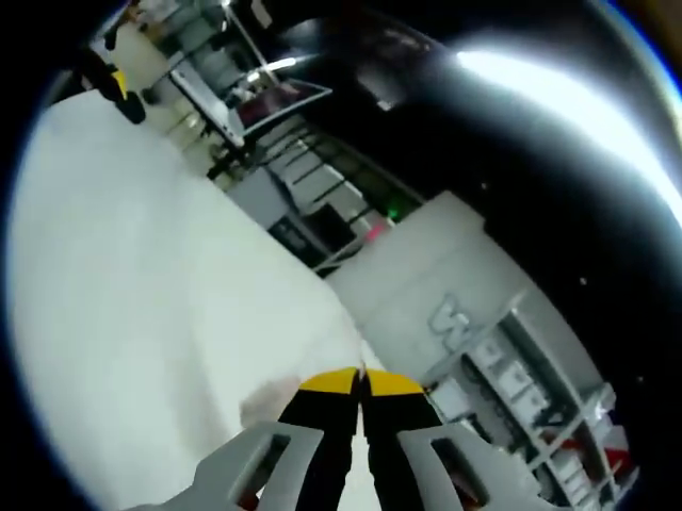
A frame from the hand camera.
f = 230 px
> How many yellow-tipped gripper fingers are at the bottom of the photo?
There are two yellow-tipped gripper fingers at the bottom.
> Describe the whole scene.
A gripper reaches in over a large, mostly bare white surface, and the view is tilted and blurry. Behind it are shelves filled with items, a pale panel and a dark rack with other equipment. The upper part of the photo is mostly dark, with a bright streak of light on the right.
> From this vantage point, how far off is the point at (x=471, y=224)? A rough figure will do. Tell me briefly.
Maybe 9 feet.
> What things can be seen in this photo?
In view are a gripper, a large white surface, shelves holding various items, a pale wall or panel, a dark metal rack and a bright light.
